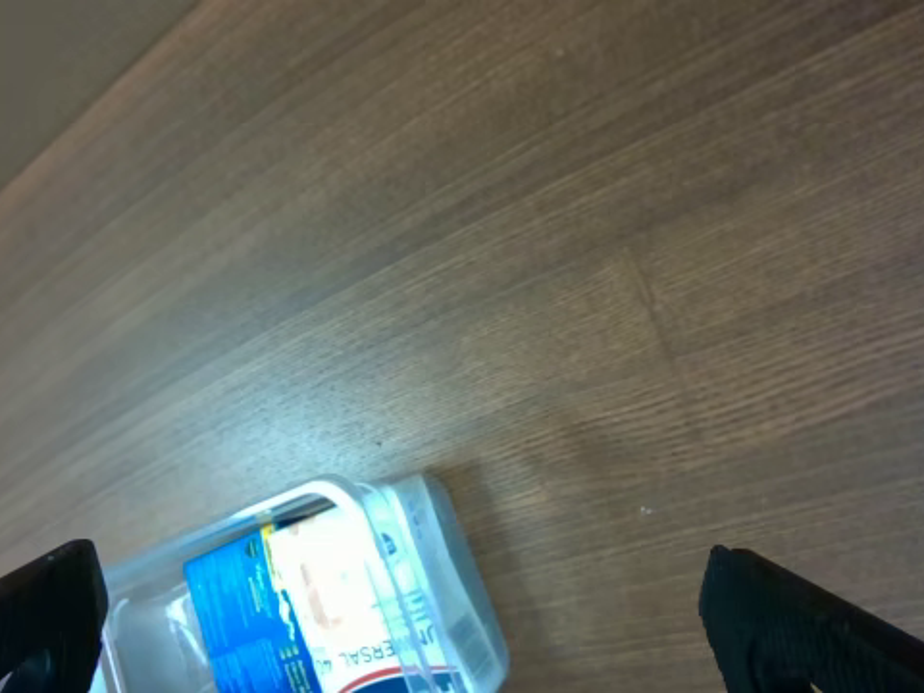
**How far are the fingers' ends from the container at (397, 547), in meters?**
0.202 m from the fingertips.

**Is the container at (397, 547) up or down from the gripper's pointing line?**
You'd move down.

